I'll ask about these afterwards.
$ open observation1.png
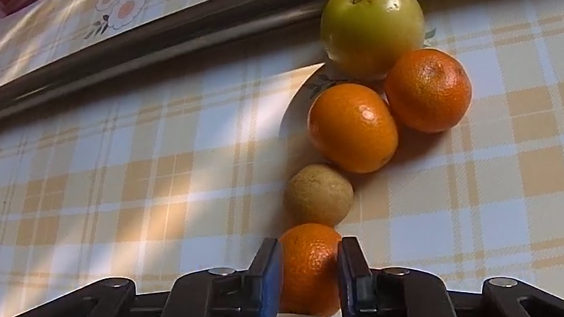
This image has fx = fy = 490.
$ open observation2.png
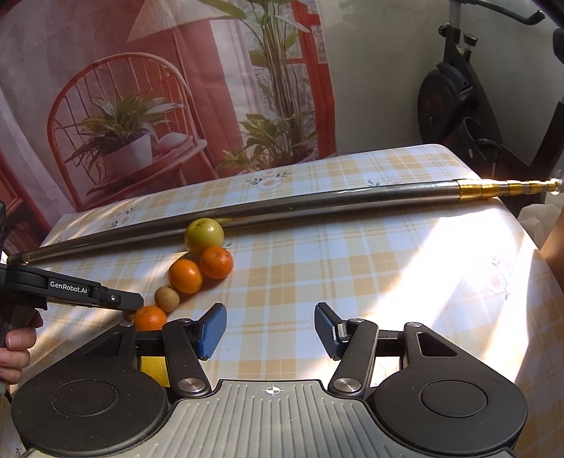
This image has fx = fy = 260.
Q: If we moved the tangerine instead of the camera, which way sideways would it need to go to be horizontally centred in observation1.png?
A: left
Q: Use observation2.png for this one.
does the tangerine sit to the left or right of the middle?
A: left
